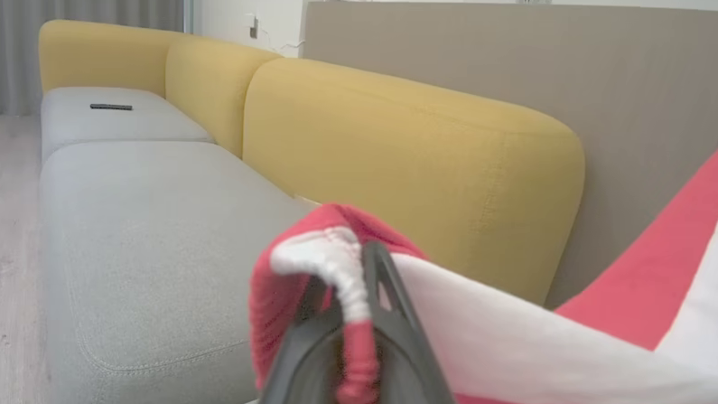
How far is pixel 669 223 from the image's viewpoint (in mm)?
171

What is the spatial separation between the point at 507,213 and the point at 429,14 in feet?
2.42

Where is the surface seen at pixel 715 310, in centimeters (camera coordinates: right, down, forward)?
(11.2, 3.4, 13.6)

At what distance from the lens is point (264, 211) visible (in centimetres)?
101.3

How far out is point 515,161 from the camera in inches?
29.64

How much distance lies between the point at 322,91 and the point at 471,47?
40.0 cm

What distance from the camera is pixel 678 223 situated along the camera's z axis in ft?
0.55

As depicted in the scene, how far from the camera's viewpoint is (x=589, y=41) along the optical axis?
2.919ft

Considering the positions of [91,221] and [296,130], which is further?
[296,130]

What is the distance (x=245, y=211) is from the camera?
98.6 cm

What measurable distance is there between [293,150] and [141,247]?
610mm

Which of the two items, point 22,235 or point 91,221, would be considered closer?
point 91,221

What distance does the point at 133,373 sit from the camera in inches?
21.33

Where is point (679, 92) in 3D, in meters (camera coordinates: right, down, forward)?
(0.556, -0.190, 0.766)

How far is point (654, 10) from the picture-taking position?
792mm

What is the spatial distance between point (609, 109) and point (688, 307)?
0.85 metres

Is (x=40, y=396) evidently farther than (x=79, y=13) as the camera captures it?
No

